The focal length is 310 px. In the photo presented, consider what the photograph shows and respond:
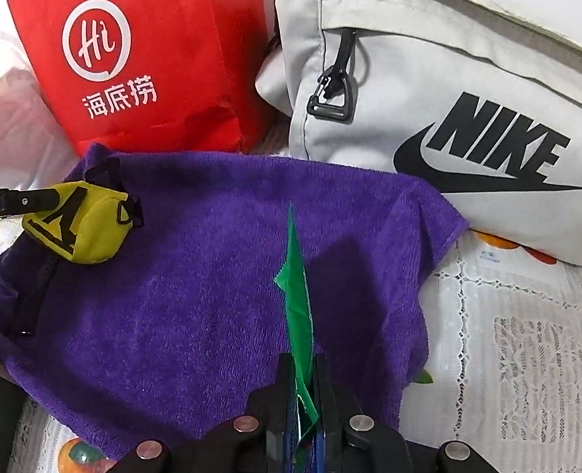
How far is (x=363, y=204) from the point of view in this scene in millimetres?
200

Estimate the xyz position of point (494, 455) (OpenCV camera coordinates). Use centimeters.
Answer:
(10.7, 10.9, 10.4)

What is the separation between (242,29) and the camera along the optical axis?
22.2 cm

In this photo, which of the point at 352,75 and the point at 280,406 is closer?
the point at 280,406

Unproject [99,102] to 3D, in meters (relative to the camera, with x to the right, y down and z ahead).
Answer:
(-0.185, -0.139, 0.241)

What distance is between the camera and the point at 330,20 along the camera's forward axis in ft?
0.553

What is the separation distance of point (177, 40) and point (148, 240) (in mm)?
161

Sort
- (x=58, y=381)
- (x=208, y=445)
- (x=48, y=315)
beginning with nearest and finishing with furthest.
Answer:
(x=208, y=445), (x=58, y=381), (x=48, y=315)

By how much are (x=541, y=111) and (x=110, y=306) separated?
312mm

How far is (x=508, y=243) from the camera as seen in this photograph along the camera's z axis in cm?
19.8

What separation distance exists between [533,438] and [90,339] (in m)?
0.285

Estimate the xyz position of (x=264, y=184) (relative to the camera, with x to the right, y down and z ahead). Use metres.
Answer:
(-0.019, -0.039, 0.228)

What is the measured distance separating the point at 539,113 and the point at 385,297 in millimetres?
154

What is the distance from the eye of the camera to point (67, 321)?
7.13 inches

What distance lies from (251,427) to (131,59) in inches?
10.84

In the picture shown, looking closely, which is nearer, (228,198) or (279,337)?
(279,337)

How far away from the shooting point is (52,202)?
7.90 inches

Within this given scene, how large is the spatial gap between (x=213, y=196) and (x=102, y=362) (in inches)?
5.92

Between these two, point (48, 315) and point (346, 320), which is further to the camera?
point (48, 315)

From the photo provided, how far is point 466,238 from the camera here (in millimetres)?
203

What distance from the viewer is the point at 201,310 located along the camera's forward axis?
0.180 meters

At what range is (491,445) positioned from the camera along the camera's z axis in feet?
0.356

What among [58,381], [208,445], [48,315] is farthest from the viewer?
[48,315]
